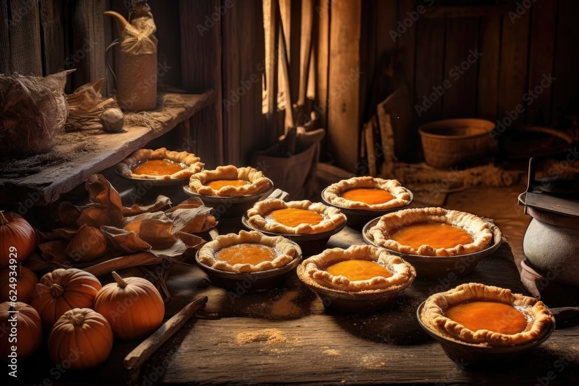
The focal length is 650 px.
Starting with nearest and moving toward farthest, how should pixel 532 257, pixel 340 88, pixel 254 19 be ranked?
pixel 532 257 < pixel 254 19 < pixel 340 88

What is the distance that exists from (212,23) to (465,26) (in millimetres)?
4786

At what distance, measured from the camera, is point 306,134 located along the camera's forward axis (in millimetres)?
7859

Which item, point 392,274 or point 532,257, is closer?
point 392,274

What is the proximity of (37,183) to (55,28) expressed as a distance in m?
1.84

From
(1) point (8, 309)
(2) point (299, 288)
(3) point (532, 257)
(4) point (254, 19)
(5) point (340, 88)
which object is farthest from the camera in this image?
(5) point (340, 88)

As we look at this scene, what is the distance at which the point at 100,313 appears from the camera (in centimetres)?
270

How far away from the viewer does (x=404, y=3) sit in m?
9.01

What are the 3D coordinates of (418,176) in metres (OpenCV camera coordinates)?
(1.79, -0.22, 8.96)

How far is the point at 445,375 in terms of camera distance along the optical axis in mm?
2521

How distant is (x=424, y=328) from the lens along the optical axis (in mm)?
2615

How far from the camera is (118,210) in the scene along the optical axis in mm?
3500

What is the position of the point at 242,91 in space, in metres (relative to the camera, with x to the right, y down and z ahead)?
(-0.49, -1.07, 6.81)

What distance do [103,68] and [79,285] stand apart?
8.71ft

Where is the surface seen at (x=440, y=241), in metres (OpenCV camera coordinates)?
(0.82, 0.26, 3.48)

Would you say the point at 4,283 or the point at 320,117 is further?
the point at 320,117

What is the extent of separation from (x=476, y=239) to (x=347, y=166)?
19.1ft

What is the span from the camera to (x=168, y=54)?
5969 mm

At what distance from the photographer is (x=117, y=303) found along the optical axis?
2.71 m

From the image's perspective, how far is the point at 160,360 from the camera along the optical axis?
8.54ft

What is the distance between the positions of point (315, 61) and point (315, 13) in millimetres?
675

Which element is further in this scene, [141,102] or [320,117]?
[320,117]

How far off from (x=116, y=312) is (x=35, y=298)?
397 mm
